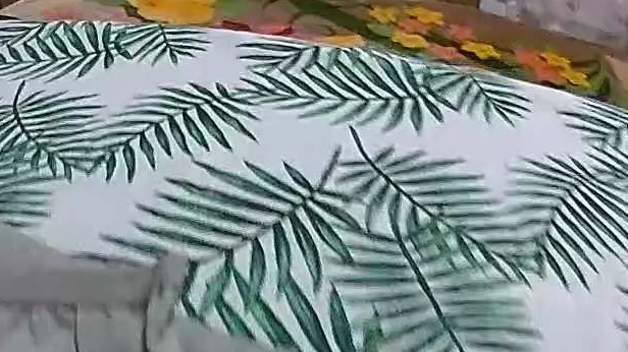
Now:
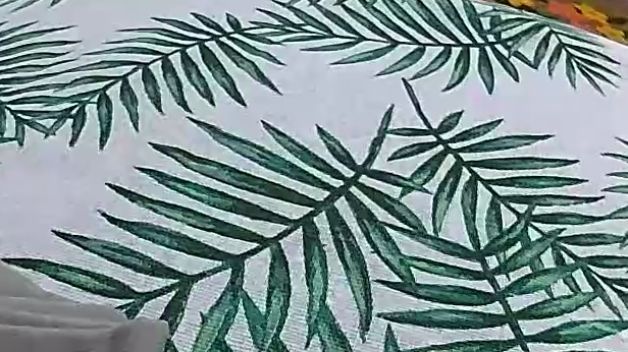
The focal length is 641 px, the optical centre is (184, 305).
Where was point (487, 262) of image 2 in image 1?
[405, 246]
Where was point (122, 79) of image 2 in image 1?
[140, 134]
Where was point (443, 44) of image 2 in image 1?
[384, 98]
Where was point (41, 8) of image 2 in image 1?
[70, 79]
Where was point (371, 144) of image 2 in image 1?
[323, 173]
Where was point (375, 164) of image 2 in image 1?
[326, 186]
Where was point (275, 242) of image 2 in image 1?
[254, 238]
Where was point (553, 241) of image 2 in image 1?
[457, 231]
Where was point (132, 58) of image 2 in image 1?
[146, 118]
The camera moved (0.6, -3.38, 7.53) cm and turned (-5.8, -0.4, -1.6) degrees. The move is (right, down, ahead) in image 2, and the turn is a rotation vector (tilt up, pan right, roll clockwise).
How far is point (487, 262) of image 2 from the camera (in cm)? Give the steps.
In image 1: (405, 246)
Lens distortion: too large to triangulate
Depth by eye ~ 16.5 cm
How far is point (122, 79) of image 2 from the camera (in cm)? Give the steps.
In image 1: (140, 134)
Lens distortion: too large to triangulate
Depth by eye ~ 22.6 cm
